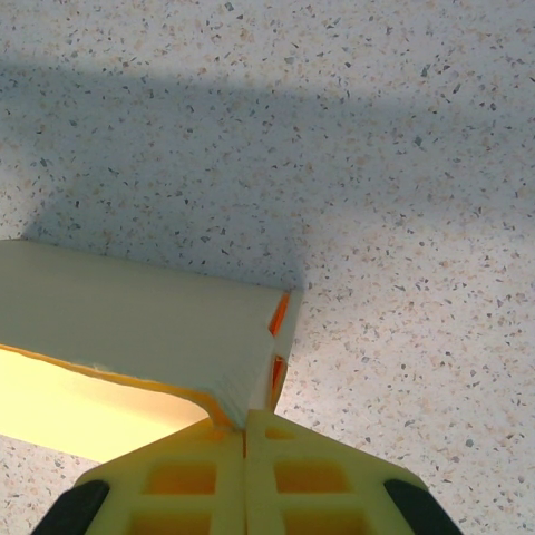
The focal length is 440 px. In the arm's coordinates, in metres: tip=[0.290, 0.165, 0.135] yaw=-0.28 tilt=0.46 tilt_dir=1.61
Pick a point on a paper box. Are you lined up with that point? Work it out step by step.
Paper box: at (78, 353)
Going straight down, the gripper lands at: (281, 335)
Gap right in the picture ≈ -0.038 m
Gap up in the picture ≈ 0.016 m, after correcting for the viewing angle (in raw pixels, the point is below the landing spot)
Picture right, in the arm's axes = (cos(yaw), sin(yaw)) = (cos(-0.28), sin(-0.28)) = (0.961, -0.276)
Picture up, in the arm's axes = (-sin(yaw), cos(yaw)) = (0.276, 0.961)
Move = gap right · picture right + gap up · picture up = -0.038 · (0.961, -0.276) + 0.016 · (0.276, 0.961) = (-0.032, 0.026) m
Goal = tip + move = (0.290, 0.165) + (-0.032, 0.026) = (0.258, 0.191) m
Distance to move = √((-0.032)² + 0.026²) = 0.041 m
Lined up (within 0.02 m)? 0.041 ≥ 0.02, so no
